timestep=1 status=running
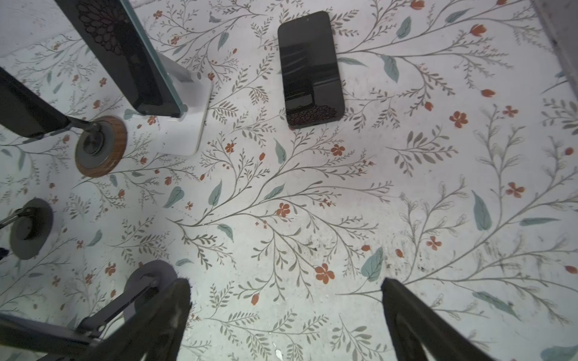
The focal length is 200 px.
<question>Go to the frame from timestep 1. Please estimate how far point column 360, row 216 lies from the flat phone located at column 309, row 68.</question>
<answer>~7.1 inches</answer>
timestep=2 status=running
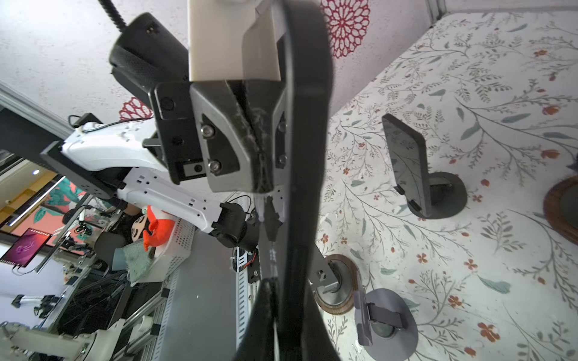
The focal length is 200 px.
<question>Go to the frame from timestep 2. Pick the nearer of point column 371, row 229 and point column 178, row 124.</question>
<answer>point column 178, row 124</answer>
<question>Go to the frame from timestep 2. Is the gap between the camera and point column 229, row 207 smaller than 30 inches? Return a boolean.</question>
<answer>true</answer>
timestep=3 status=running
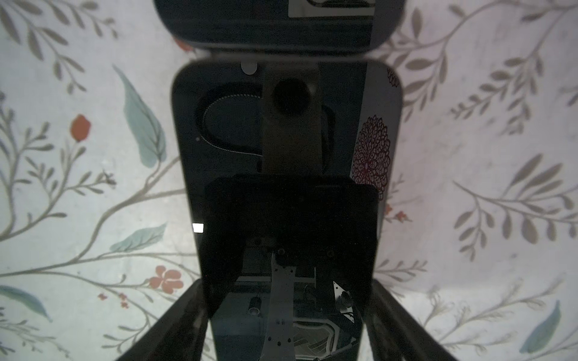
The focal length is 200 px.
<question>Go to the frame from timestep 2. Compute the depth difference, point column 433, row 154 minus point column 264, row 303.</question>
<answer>~11.8 inches</answer>
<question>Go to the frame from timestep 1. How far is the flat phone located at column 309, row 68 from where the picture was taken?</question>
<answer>~10.1 inches</answer>
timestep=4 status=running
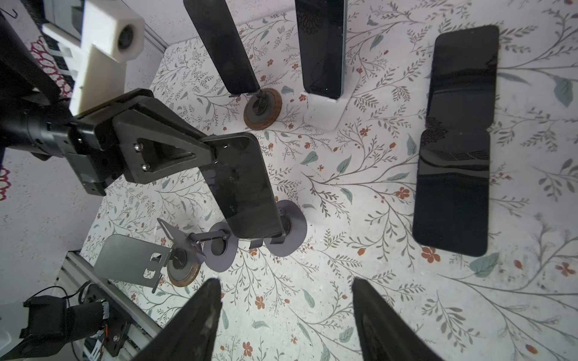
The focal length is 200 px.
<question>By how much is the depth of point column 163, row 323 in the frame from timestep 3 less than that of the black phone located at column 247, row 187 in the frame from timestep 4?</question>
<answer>5.9 inches</answer>
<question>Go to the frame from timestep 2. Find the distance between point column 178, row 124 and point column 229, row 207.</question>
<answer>~14.7 inches</answer>
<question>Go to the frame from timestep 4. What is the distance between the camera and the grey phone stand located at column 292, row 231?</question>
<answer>~12.9 inches</answer>
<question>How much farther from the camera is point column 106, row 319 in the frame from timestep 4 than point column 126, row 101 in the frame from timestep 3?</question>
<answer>14.7 inches</answer>
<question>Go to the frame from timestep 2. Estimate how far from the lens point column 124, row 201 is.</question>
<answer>~16.8 inches</answer>
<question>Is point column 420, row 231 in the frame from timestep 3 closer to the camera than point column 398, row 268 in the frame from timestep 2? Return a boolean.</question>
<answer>true</answer>
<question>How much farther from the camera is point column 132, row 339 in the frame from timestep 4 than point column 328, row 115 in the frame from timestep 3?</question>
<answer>13.5 inches</answer>
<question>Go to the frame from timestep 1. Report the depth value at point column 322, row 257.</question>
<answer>~8.4 inches</answer>
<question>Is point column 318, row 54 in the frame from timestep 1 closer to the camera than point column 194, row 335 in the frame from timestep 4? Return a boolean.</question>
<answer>false</answer>
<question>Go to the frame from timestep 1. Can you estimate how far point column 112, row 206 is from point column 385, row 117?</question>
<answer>~15.0 inches</answer>
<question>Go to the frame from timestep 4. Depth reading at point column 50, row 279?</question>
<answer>~23.9 inches</answer>
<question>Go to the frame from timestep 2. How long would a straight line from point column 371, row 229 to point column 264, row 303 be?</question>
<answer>~13.7 inches</answer>
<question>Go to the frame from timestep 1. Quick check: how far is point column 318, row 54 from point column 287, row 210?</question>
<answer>~7.4 inches</answer>
